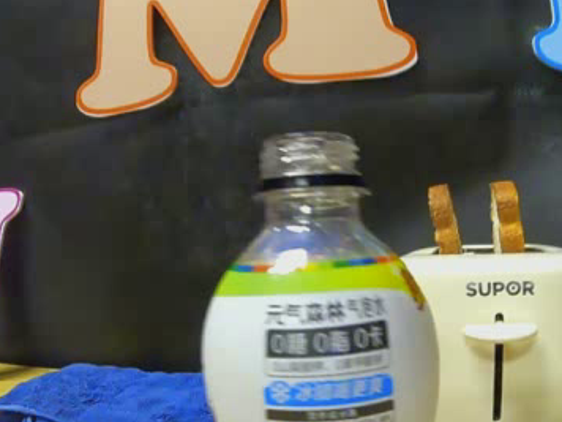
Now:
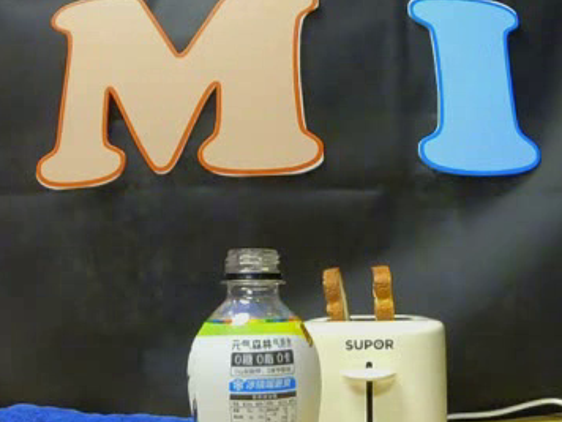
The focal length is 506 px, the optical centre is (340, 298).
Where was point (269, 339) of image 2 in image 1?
[338, 301]
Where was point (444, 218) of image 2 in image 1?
out of view
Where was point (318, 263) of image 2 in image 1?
[419, 180]
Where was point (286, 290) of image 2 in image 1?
[373, 208]
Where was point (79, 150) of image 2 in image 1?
[123, 71]
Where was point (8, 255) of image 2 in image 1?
[58, 196]
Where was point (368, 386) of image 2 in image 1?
[498, 349]
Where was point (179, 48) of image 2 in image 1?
out of view
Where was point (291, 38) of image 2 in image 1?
out of view
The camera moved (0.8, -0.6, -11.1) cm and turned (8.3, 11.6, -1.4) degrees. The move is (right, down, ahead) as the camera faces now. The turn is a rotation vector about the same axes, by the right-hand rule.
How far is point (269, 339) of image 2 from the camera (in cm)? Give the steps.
Same point in image 1: (338, 301)
Lens distortion: too large to triangulate
Estimated depth ~ 21.1 cm
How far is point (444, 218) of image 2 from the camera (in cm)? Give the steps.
Same point in image 1: out of view, so can't triangulate
Estimated depth ~ 62.8 cm
